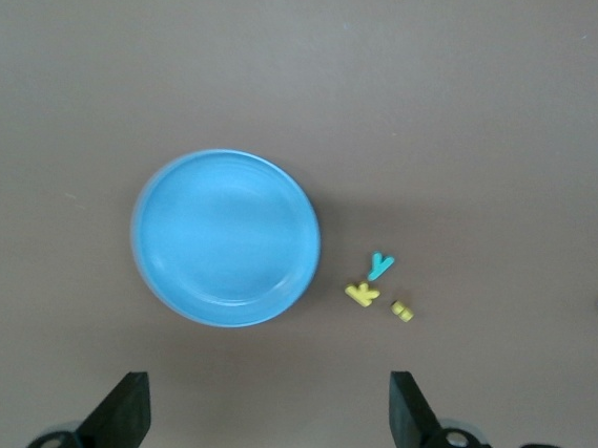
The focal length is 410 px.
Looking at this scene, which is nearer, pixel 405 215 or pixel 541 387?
pixel 405 215

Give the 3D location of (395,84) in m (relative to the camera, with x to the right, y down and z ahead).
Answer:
(0.099, -0.143, 0.416)

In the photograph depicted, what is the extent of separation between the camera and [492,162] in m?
0.433

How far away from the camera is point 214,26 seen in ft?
1.327

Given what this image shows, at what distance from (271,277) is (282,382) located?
0.465 ft

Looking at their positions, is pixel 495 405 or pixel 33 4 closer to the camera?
pixel 33 4

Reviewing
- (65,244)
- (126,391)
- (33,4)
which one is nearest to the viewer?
(126,391)

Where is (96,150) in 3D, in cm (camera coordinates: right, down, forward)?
(-21.9, -7.9, 43.6)

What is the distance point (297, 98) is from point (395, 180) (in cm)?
13.6

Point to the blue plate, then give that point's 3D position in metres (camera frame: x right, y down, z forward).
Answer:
(225, 238), at (-0.082, 0.016, 0.453)

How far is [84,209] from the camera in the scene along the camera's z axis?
0.453 meters

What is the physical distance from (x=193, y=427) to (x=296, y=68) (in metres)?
0.455

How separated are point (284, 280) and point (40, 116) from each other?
31.6 cm

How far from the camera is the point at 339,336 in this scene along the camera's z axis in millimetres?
486

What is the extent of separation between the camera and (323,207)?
0.448 metres

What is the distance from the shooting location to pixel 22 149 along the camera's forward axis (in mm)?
437

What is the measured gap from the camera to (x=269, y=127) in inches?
16.87

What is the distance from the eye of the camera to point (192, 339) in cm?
49.0
